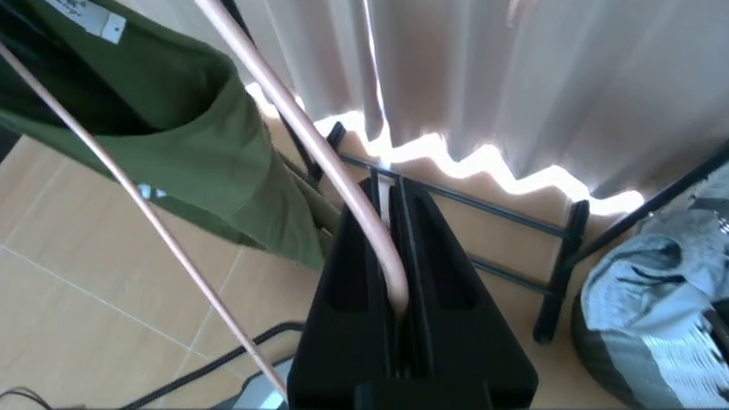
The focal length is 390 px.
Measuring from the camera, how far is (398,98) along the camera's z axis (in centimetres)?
86.7

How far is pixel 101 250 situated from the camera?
1137 mm

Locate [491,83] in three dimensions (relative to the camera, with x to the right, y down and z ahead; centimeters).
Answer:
(24.5, -23.5, 75.0)

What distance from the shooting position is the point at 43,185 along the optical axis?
1.252 metres

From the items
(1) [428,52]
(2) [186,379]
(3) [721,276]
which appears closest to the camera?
(3) [721,276]

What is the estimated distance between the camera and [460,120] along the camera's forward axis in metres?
0.873

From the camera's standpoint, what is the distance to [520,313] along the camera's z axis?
917mm

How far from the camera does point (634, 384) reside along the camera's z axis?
0.660 m

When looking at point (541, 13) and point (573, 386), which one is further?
point (573, 386)

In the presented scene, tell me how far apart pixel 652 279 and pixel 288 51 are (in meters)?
0.738

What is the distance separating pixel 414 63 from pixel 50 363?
1243 mm

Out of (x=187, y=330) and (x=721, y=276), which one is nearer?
(x=721, y=276)

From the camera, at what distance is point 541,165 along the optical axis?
95.4 cm

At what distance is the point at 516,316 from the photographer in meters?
0.920

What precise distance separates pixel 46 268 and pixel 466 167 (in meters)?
1.280

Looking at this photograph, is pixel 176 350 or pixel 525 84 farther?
pixel 176 350

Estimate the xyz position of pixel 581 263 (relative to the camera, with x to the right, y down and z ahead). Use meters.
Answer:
(0.512, 0.139, 0.913)

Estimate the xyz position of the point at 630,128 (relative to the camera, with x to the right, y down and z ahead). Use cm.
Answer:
(50.9, -14.6, 74.2)

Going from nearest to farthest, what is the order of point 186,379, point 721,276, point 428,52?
point 721,276, point 428,52, point 186,379

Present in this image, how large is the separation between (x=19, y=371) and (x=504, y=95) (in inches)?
57.16

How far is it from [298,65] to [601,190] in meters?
0.758

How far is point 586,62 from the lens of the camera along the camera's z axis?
2.087ft

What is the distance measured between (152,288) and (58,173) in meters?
0.574
